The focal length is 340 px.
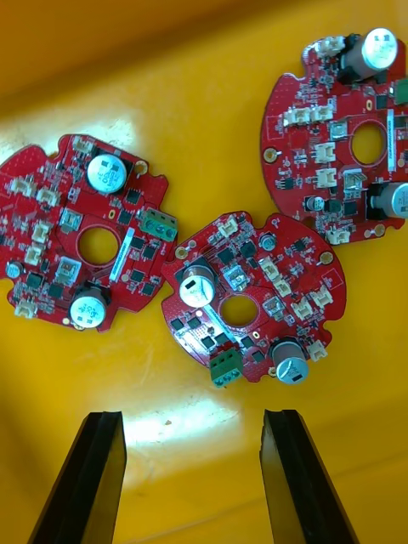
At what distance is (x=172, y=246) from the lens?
0.168m

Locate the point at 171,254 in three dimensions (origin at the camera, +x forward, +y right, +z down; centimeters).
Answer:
(16.8, -1.2, -0.5)

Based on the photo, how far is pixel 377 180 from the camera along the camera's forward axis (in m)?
0.160

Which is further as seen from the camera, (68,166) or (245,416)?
(245,416)

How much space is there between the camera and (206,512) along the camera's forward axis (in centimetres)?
21.1

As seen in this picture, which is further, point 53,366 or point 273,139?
point 53,366

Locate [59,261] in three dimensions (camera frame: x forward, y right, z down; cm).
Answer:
(16.0, -6.6, -0.1)

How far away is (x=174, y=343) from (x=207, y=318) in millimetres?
25

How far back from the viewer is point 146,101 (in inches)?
6.04

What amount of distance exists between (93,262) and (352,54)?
0.482ft

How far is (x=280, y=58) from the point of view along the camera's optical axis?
15.1 centimetres

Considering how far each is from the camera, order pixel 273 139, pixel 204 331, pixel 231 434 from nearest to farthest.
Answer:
pixel 273 139 < pixel 204 331 < pixel 231 434

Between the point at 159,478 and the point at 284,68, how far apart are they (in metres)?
0.236

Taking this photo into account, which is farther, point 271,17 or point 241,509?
point 241,509

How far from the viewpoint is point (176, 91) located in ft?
0.502

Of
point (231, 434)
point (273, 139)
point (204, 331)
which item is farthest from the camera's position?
point (231, 434)

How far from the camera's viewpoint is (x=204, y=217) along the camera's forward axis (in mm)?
167

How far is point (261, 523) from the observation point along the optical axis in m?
0.201

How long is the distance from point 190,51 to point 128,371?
164mm

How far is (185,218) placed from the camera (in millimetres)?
166

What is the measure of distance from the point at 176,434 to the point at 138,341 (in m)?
0.064

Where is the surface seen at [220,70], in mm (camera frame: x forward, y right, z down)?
(152, 11, -88)

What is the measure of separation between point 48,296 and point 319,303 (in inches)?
5.20
